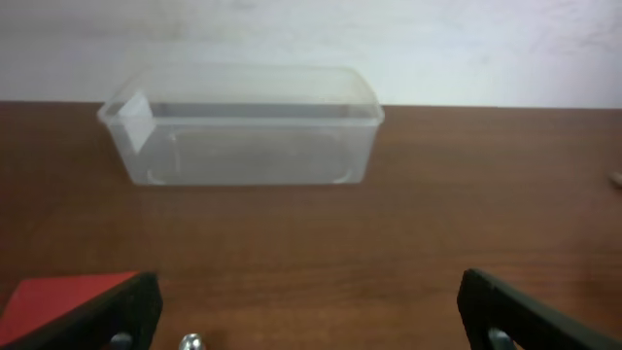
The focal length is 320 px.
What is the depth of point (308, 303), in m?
0.28
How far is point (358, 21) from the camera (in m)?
0.54
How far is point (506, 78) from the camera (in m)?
0.63
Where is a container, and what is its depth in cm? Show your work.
Position in the image: (215, 124)
Edges: (106, 124), (378, 124)
Apparent size = 378 - 106 = 272 px
Actual size ≈ 29.0 cm
Distance from the camera = focal length * actual size / apparent size = 320 * 29.0 / 272 = 34.1 cm
